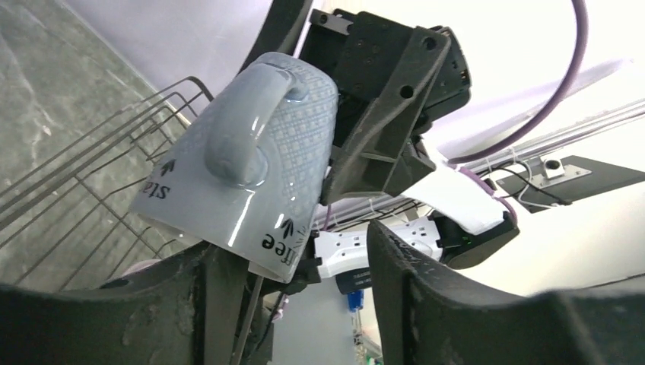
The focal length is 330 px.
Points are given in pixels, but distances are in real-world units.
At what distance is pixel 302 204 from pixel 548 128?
0.85m

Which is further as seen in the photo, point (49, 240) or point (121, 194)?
point (121, 194)

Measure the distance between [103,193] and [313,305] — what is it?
0.53m

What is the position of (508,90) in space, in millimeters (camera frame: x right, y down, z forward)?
(385, -193, 671)

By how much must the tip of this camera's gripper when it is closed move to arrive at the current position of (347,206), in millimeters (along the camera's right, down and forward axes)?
(72, 39, 705)

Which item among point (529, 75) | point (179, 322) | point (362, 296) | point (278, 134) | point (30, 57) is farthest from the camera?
point (362, 296)

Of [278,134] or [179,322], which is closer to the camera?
[179,322]

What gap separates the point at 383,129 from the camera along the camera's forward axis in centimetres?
19.8

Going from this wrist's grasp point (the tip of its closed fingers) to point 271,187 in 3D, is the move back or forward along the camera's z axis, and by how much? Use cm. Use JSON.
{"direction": "back", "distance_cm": 3.5}

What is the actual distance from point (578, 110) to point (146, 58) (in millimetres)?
906

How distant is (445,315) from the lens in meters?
0.05

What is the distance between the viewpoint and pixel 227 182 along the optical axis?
0.11 metres

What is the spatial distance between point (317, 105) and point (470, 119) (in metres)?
0.67

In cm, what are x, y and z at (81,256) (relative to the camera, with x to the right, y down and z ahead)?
(-26.1, 7.8, 35.2)

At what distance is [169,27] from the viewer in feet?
1.75

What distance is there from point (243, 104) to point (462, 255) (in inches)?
18.17

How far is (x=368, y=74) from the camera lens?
0.676 feet

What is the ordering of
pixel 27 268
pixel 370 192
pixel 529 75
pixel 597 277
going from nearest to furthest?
pixel 370 192, pixel 27 268, pixel 529 75, pixel 597 277

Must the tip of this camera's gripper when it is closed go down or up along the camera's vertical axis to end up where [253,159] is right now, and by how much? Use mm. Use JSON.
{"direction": "up", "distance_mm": 26}

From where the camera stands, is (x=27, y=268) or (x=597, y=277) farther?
(x=597, y=277)

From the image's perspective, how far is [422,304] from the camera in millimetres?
66

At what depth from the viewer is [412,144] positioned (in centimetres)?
33.5

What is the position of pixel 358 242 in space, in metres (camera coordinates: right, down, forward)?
(0.059, 0.091, 0.522)

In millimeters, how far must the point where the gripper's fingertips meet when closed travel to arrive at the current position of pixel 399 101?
81

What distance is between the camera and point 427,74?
0.585ft

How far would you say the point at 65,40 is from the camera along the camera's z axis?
0.44 m

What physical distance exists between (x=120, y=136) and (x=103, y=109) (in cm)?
4.3
